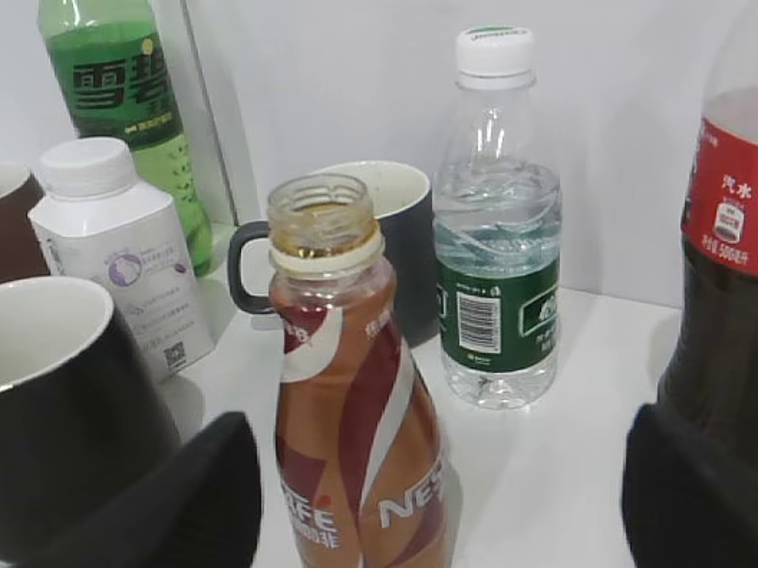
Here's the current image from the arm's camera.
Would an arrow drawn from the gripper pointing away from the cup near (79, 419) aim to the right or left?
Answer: Right.
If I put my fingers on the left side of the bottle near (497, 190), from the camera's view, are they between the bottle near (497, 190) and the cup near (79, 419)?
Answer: Yes.
